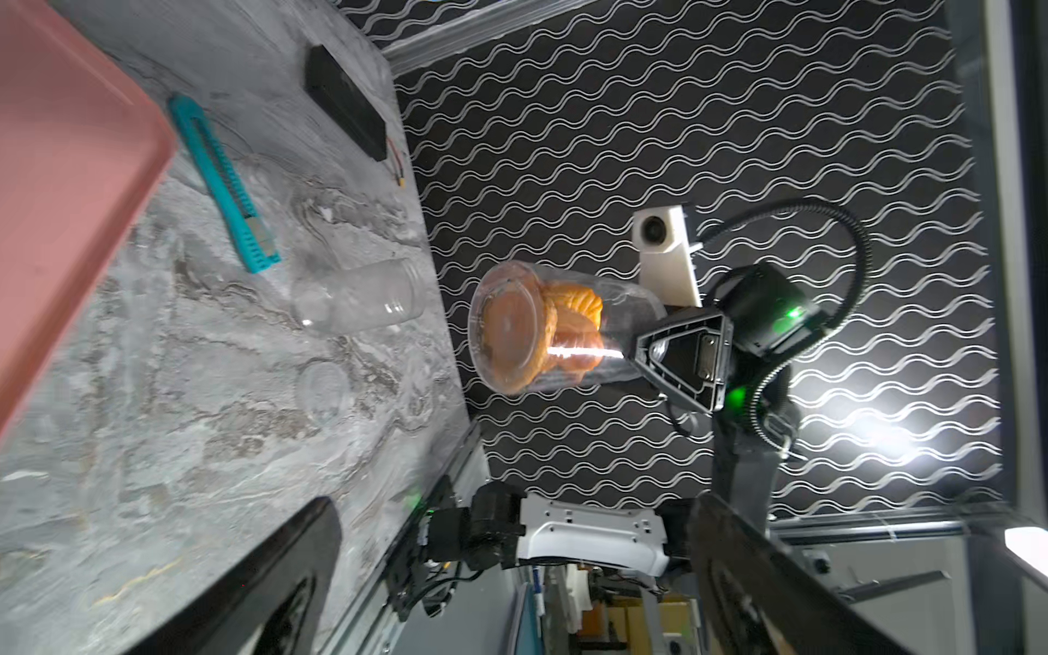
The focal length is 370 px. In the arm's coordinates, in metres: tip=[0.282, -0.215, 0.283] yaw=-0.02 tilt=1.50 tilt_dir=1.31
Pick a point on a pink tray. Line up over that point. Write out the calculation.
Pink tray: pixel (85, 132)
Going straight down, the gripper lands: left of the image
Offset right in the image ≈ -0.102 m, after correcting for the viewing angle (in raw pixels, the point is right of the landing spot)
Offset up in the image ≈ 0.211 m
Image right, in the arm's axes = (cos(yaw), sin(yaw)) = (cos(-0.02), sin(-0.02)) = (1.000, -0.020)
Image up, in the arm's axes = (-sin(yaw), cos(yaw)) = (0.020, 1.000)
Move = offset right × image right + offset up × image up = -0.102 × (1.000, -0.020) + 0.211 × (0.020, 1.000) = (-0.098, 0.213) m
Target = tip + move = (0.282, -0.215) + (-0.098, 0.213) = (0.184, -0.002) m
Length of the move = √((-0.098)² + 0.213²) = 0.234 m
Lined up before moving (within 0.02 m)? 0.234 ≥ 0.02, so no
